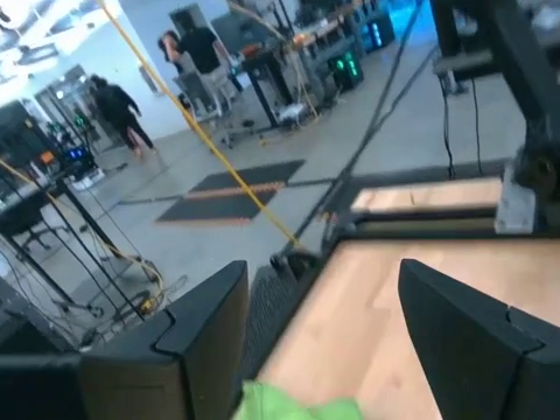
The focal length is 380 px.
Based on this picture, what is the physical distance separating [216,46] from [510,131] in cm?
355.4

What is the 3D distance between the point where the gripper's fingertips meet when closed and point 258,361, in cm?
50.5

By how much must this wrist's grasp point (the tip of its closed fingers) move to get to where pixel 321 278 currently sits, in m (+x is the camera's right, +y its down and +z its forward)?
(0.062, 0.104, 0.573)

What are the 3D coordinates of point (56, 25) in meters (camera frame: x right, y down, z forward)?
(-3.216, -2.667, 5.502)

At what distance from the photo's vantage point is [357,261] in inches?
26.58

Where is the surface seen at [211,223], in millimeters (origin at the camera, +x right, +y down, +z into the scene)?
(-594, 118, 3327)

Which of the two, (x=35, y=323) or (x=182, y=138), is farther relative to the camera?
(x=182, y=138)

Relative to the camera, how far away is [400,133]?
10.558 ft

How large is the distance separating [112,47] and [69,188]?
12.669ft

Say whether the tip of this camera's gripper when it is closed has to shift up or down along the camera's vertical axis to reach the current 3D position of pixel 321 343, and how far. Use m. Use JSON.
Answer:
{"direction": "down", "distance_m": 0.178}

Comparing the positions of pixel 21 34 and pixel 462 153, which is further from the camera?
pixel 21 34

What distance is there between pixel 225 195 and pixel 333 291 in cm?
318.5

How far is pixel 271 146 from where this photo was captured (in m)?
4.44

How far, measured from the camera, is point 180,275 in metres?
2.78

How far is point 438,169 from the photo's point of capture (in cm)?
249.2

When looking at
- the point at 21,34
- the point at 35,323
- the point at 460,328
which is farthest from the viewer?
the point at 21,34

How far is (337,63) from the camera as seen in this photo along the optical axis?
488.1 cm

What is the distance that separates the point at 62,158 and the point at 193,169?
7.602 feet

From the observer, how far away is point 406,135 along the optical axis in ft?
10.33

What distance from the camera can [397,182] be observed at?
2579mm

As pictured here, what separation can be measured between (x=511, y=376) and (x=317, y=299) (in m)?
0.59

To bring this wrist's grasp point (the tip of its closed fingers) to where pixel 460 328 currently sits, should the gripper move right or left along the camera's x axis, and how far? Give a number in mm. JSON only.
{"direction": "right", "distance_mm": 23}

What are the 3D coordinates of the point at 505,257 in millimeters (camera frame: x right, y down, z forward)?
(329, 69, 536)

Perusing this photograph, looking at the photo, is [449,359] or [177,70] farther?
[177,70]

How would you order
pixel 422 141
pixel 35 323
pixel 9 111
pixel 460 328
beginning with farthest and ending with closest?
pixel 422 141 → pixel 9 111 → pixel 35 323 → pixel 460 328

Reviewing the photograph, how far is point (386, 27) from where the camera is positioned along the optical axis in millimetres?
5413

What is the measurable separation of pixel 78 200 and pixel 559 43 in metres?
3.09
